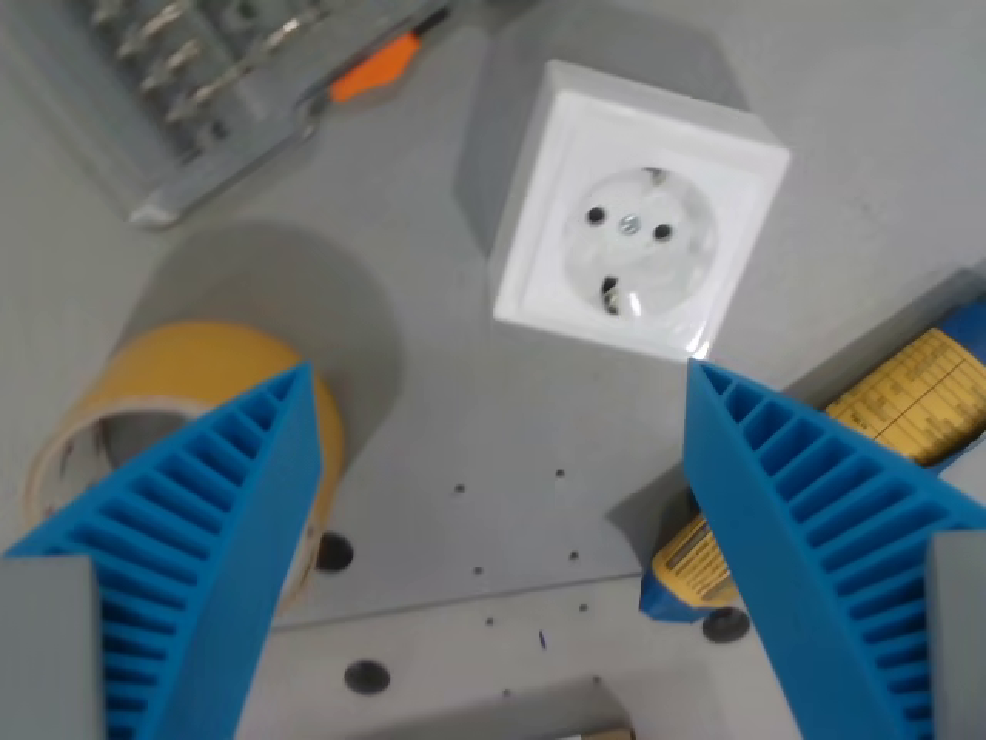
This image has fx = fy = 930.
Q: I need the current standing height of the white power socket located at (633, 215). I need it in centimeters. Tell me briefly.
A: It's 5.1 centimeters tall.
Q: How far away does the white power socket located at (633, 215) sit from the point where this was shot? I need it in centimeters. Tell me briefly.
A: Looks like 25.3 centimeters.
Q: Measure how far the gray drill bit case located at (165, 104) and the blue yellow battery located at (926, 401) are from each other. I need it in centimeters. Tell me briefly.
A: Close to 23.9 centimeters.
